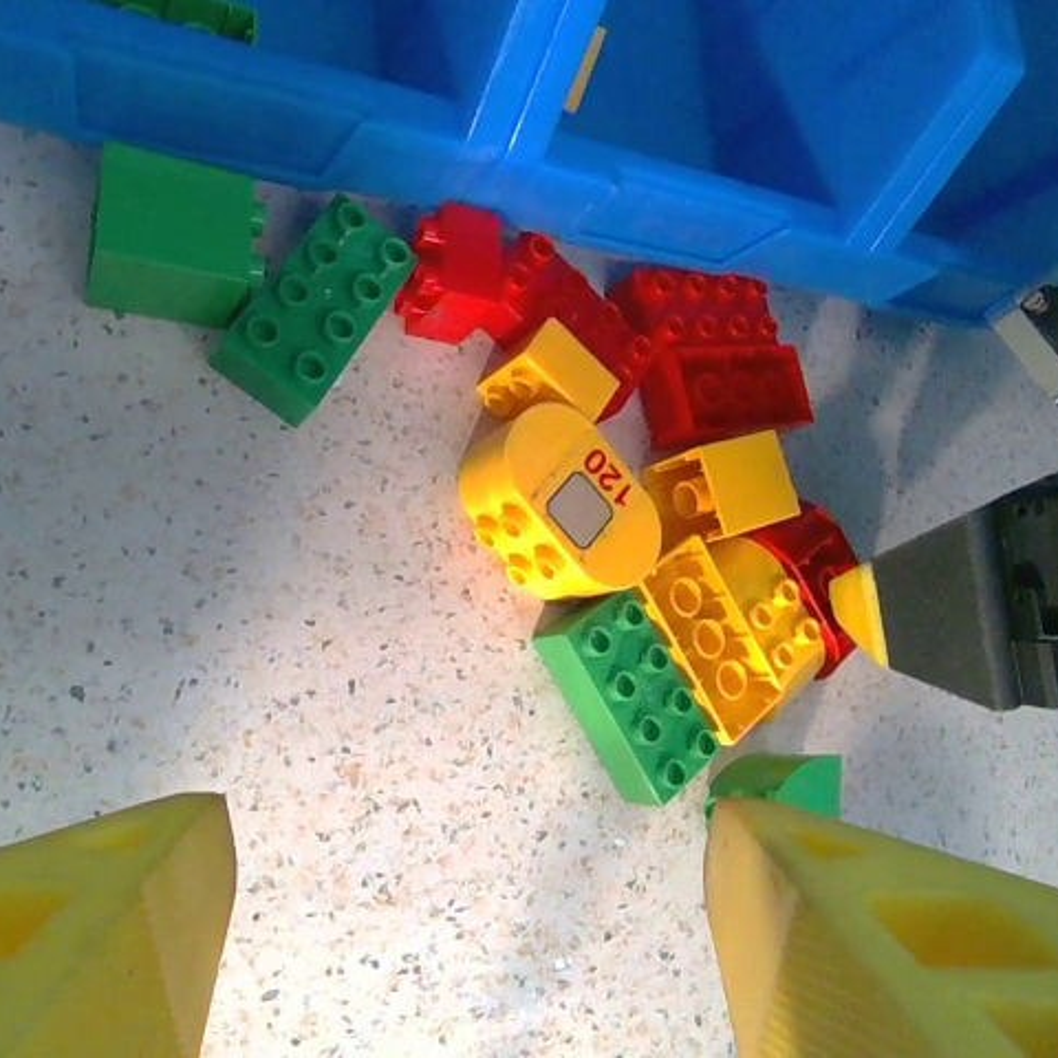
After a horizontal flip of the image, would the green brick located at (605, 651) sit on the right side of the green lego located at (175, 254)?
No

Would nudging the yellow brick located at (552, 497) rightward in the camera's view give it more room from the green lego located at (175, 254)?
Yes

